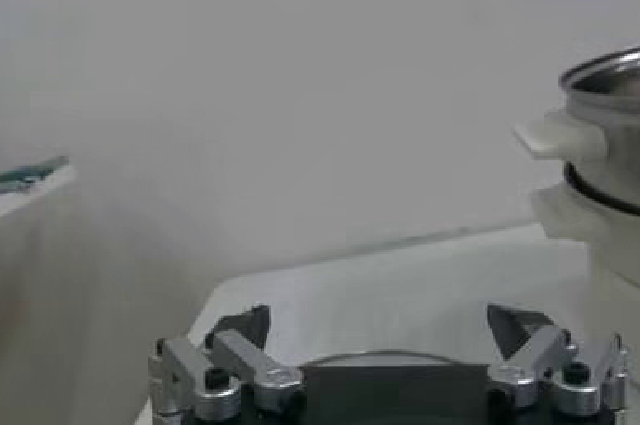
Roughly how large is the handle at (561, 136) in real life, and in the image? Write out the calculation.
True size ≈ 5.6 cm
Endpoints: (518, 136), (604, 136)
Size in the image = 604 - 518 = 86 px
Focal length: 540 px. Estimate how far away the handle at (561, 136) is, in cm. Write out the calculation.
Distance = focal length × true size / size in the image = 540 × 5.6 / 86 = 35.2 cm
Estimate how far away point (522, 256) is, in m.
0.624
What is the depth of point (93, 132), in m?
0.700
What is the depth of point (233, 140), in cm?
69.5
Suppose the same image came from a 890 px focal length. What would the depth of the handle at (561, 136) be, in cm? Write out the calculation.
Distance = focal length × true size / size in the image = 890 × 5.6 / 86 = 58.0 cm
